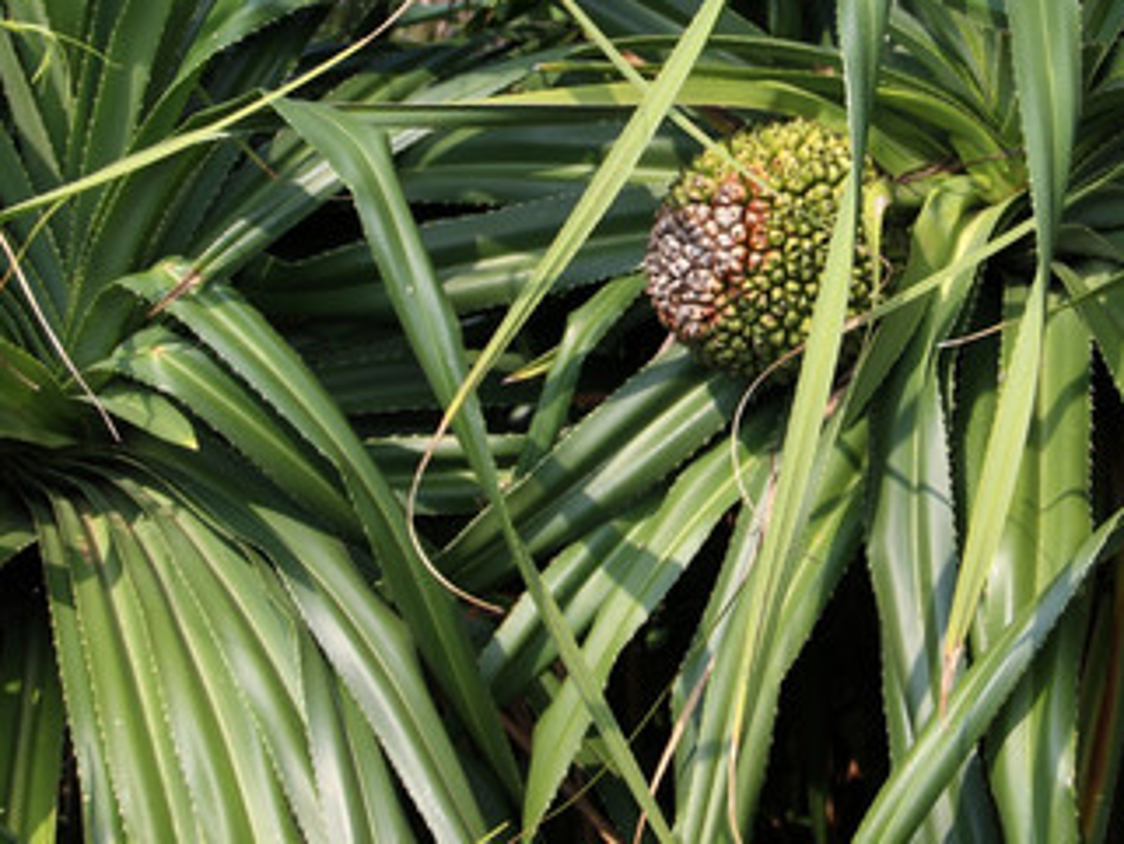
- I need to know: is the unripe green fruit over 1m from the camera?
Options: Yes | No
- Yes
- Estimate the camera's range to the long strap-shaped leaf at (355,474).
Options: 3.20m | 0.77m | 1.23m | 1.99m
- 1.99m
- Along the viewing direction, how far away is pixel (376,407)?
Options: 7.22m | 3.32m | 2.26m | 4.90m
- 2.26m
